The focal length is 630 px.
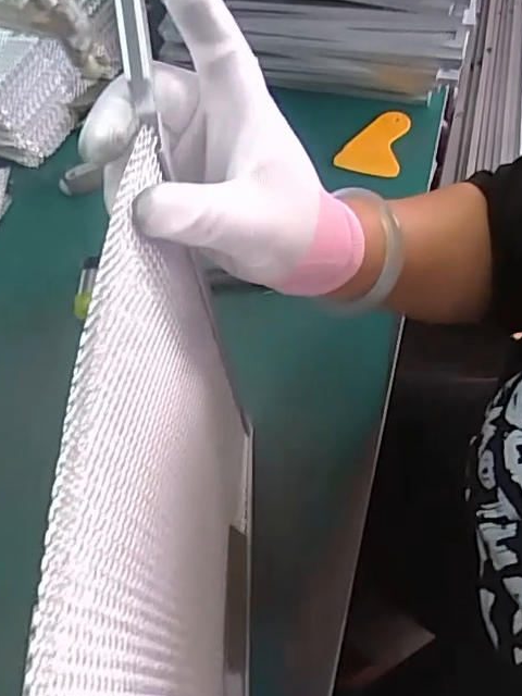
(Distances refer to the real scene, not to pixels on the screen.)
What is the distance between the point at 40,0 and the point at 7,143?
44.3 cm

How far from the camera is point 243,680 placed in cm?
43.7

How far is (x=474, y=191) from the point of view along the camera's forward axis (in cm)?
41.3

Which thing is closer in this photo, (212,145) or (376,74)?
(212,145)

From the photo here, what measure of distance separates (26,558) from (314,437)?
0.248 meters

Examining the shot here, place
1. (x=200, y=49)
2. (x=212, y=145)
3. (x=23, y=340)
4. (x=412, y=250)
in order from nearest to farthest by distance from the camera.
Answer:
1. (x=200, y=49)
2. (x=212, y=145)
3. (x=412, y=250)
4. (x=23, y=340)

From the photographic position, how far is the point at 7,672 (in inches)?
19.92

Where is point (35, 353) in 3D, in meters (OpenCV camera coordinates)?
(-0.203, 0.001, 0.600)

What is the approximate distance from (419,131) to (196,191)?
1.657 feet

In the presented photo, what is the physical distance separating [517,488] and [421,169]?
421mm

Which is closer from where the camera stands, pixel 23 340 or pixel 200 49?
pixel 200 49

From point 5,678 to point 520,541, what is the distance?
38.5 cm

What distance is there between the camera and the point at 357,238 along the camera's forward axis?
1.059 ft

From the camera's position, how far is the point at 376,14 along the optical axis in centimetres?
61.3

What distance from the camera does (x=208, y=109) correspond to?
0.853ft

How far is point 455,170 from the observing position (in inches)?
35.72

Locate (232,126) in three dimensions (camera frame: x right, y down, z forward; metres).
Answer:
(-0.012, -0.095, 0.260)

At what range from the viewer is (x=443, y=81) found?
63.5 centimetres

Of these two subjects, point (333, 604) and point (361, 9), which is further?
point (361, 9)

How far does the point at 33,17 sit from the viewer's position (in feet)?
0.943

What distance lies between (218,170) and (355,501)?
1.094 feet

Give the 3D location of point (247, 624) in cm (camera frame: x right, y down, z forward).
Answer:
(-0.6, 18.4, 45.2)

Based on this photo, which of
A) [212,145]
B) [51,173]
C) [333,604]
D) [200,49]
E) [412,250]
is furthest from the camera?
[51,173]
